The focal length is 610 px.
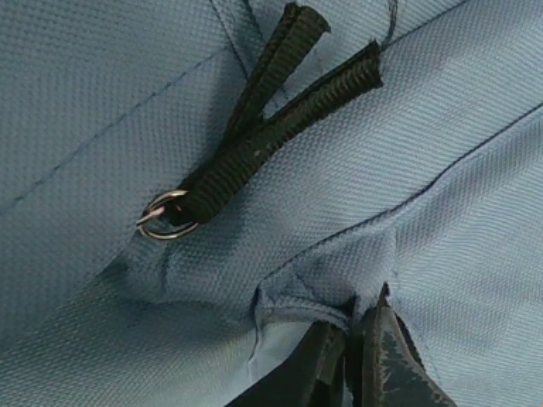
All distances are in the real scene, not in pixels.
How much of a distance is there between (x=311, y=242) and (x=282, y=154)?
0.86 inches

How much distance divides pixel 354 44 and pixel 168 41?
41 millimetres

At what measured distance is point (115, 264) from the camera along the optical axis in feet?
0.415

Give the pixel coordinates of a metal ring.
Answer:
(168, 215)

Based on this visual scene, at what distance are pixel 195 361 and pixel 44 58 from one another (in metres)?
0.065

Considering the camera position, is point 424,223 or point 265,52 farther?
point 424,223

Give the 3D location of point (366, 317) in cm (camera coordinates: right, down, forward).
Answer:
(2.1, 2.5, 13.3)

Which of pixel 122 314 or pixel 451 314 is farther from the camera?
pixel 451 314

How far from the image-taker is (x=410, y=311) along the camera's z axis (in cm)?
15.5

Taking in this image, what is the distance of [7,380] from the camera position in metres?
0.117

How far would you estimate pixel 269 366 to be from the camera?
142 millimetres

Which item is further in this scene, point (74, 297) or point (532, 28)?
point (532, 28)

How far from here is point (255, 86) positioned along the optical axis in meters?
0.123

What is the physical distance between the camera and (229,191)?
12.5 cm

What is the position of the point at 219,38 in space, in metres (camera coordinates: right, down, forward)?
(-0.009, -0.033, 0.125)

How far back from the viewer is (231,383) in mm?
139

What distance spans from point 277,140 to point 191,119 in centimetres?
1.7

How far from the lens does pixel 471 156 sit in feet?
0.504
